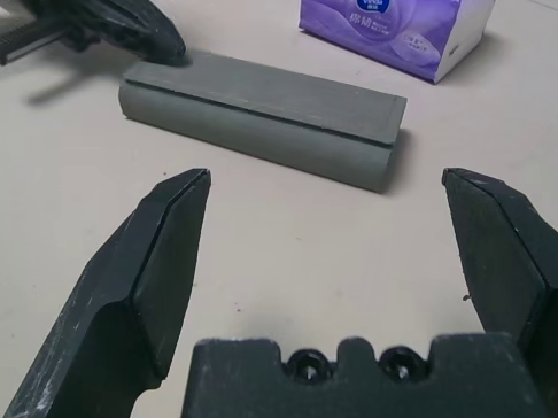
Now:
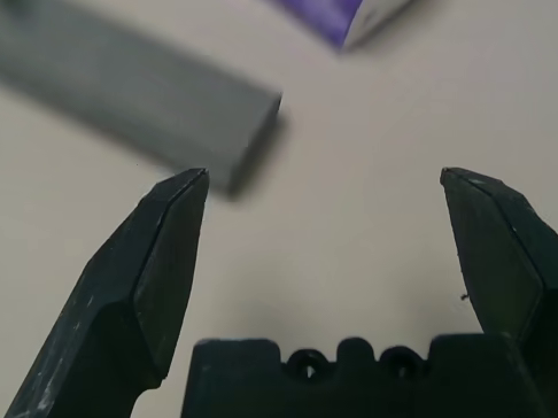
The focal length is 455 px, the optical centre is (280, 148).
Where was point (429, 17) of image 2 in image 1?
[497, 57]
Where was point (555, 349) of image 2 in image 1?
on the gripper
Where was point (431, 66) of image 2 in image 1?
[514, 88]
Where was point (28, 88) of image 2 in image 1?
[177, 120]
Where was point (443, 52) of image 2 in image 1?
[521, 79]
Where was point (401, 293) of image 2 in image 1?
out of view
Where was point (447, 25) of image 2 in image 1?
[515, 61]
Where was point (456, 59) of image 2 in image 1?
[534, 83]
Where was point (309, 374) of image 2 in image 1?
on the gripper
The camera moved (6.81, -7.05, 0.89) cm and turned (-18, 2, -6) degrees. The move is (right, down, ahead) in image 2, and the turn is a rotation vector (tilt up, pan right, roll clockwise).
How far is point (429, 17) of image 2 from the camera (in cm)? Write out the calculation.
In image 1: (497, 57)
Lens distortion: small
Corrected for the turn = (497, 57) rotated by (18, -2, 6) degrees = (518, -78)
Shift in y = -78 − 17 = -95 px
Pixels from centre = -78 − 148 = -226 px
Depth = (focal length × move down − pixels from centre × move ahead) / shift = (455 × (-7.05) − (-226) × 0.89) / (-95) = (-3207.75 − (-201.14)) / (-95) = -3006.61 / (-95) = 31.6 cm
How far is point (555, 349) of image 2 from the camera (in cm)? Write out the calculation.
In image 1: it moves with the camera, so can't triangulate
Depth by eye ≈ 7.7 cm
